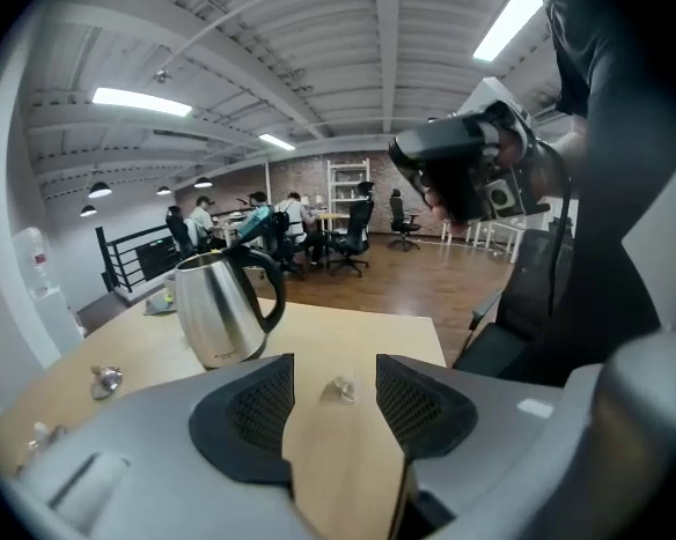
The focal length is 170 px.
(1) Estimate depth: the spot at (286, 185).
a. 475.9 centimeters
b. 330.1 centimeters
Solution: a
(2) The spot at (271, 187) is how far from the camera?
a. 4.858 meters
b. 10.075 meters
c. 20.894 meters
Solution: a
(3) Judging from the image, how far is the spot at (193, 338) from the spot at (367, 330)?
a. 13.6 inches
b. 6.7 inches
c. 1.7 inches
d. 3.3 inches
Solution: a
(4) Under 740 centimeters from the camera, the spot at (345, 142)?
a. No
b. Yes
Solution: b
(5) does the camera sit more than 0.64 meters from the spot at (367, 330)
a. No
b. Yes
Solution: a
